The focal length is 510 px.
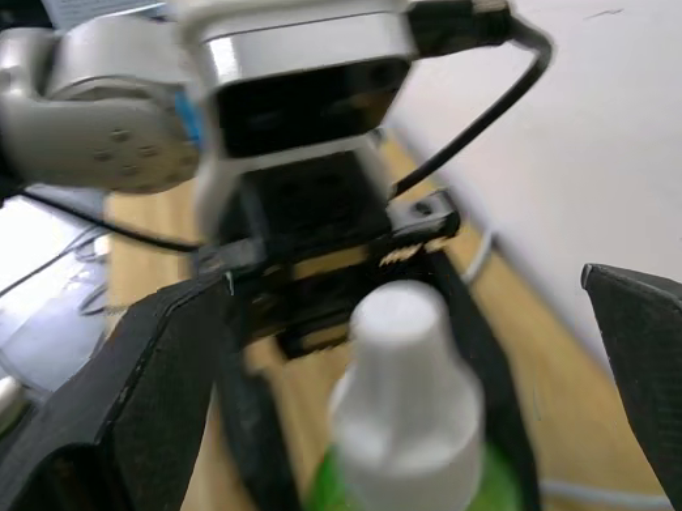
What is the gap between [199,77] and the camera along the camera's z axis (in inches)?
4.10

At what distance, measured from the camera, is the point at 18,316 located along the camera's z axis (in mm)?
1206

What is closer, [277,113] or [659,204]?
[277,113]

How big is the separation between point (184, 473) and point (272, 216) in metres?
0.075

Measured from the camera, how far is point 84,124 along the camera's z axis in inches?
7.07

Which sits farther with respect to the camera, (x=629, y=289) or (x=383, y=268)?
(x=383, y=268)

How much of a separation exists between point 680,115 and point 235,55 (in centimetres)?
22.6

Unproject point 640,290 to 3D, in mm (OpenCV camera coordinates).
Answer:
(50, 6, 83)

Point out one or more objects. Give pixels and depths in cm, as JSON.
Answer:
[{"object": "white cap", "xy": [399, 377], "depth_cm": 8.9}]

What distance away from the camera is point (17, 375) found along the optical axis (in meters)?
1.096

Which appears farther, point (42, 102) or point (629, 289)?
point (42, 102)

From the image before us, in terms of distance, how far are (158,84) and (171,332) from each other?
0.128 meters

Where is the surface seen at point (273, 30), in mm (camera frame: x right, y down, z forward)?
(-13, -44, 99)

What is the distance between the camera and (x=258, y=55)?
0.098 m

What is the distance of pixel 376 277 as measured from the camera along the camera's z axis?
0.158 meters

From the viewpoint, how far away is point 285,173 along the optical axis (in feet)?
0.467

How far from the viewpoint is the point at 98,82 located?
17.3 cm
